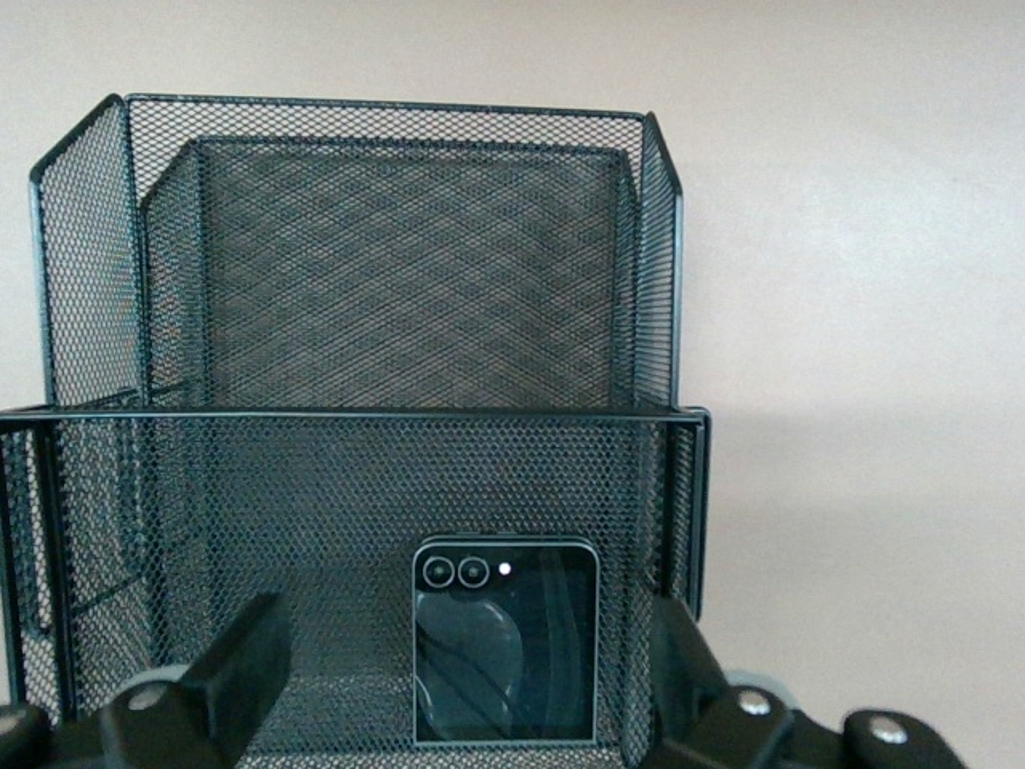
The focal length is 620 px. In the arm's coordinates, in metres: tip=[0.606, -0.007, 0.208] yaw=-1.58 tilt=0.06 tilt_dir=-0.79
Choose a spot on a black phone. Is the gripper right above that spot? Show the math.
Black phone: at (503, 601)
Going straight down, the gripper lands at: (477, 528)
Error right in the image ≈ 0.009 m
Error up in the image ≈ -0.028 m
Image right, in the arm's axes = (cos(yaw), sin(yaw)) = (cos(-1.58), sin(-1.58)) = (-0.009, -1.000)
Image up, in the arm's axes = (-sin(yaw), cos(yaw)) = (1.000, -0.009)
Move = error right × image right + error up × image up = 0.009 × (-0.009, -1.000) + (-0.028) × (1.000, -0.009) = (-0.028, -0.009) m
Target = tip + move = (0.606, -0.007) + (-0.028, -0.009) = (0.578, -0.016) m
Length of the move = √((-0.028)² + (-0.009)²) = 0.029 m
Lined up (within 0.02 m)? 0.029 ≥ 0.02, so no
